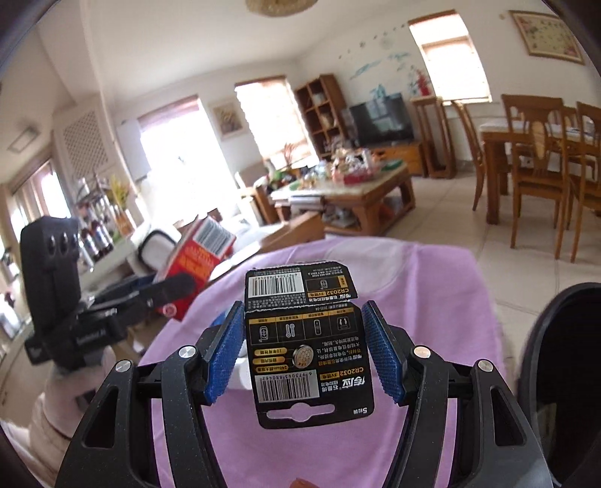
Ranking the black battery card seen at <308, 345> and pixel <140, 143> by distance from the camera, which comes out farther?
=> Pixel <140, 143>.
Depth reading at pixel <264, 182>? In m, please.
=> About 3.27 m.
Which of these is closer to the viewer: pixel <419, 196> or pixel <239, 203>?
=> Pixel <419, 196>.
